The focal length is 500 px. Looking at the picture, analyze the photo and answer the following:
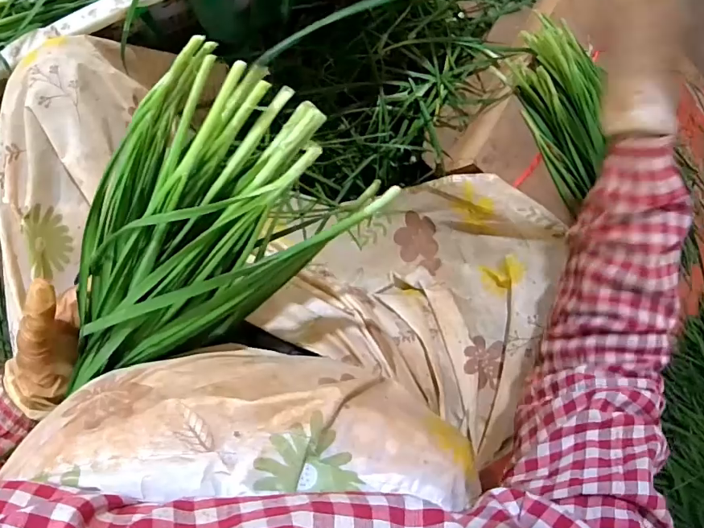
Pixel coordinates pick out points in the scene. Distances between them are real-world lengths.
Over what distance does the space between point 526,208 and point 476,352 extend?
0.172m

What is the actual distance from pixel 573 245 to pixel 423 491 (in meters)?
0.221

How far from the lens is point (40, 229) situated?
0.355 m

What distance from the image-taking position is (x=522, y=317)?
0.459 meters

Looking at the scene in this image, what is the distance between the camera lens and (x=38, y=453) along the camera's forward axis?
0.208m

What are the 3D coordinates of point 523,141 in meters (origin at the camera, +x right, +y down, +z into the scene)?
(0.218, -0.140, 0.576)

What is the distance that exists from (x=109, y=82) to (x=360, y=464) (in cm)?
35.2

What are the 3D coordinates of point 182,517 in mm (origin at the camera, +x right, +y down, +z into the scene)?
(-57, 100, 164)

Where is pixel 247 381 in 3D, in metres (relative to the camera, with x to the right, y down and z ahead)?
(-0.054, 0.065, 0.260)

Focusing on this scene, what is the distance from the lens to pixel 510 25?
28.31 inches

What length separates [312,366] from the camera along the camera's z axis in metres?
0.311

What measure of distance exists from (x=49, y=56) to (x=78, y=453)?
12.85 inches

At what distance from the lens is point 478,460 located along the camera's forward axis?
0.457 meters

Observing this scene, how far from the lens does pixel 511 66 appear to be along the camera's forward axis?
0.562m

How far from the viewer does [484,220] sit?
1.903ft

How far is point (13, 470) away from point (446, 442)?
240 mm

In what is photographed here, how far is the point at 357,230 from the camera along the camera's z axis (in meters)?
0.691
